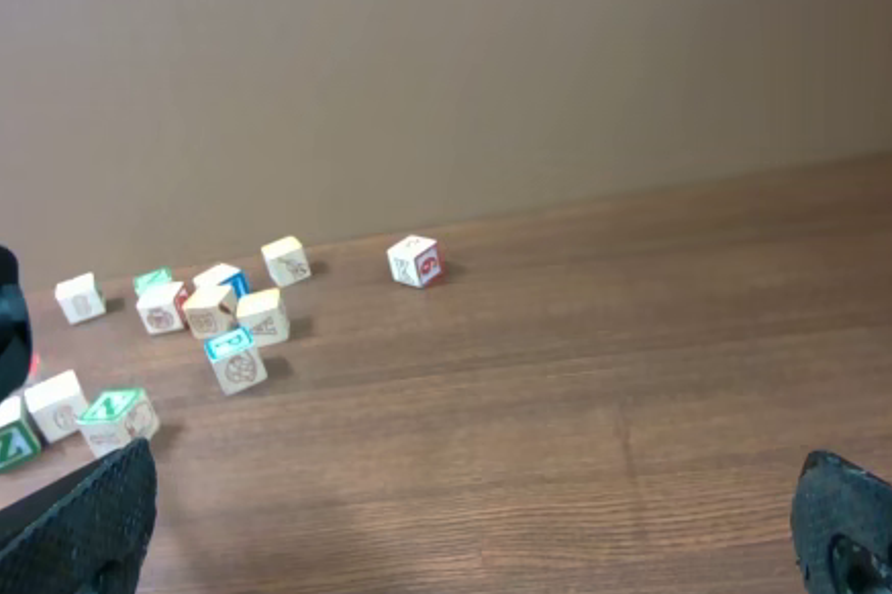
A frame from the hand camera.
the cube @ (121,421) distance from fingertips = 0.38m
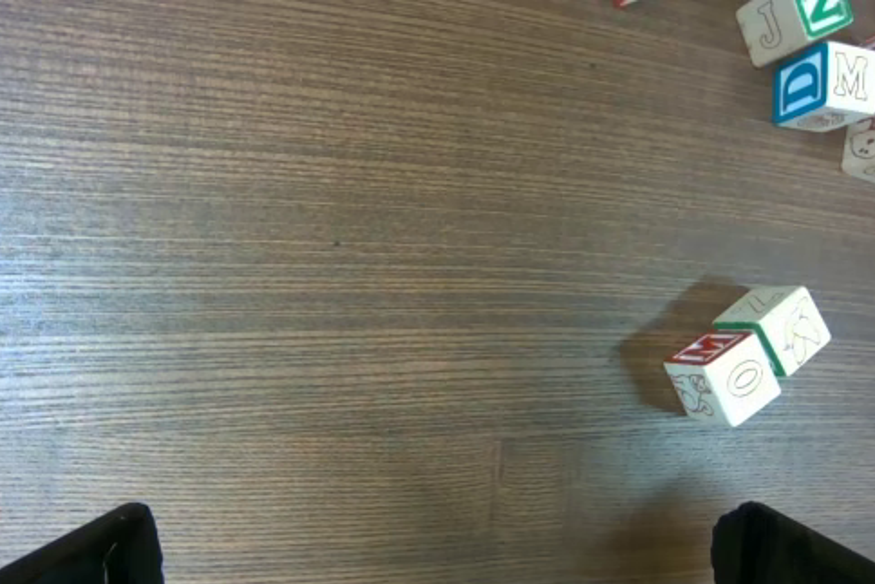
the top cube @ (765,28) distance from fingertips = 0.29m
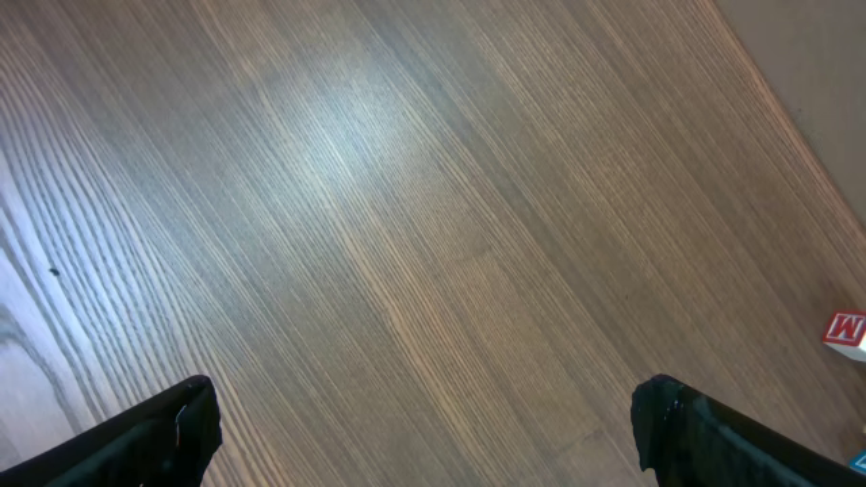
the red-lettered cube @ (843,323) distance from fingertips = 0.41m
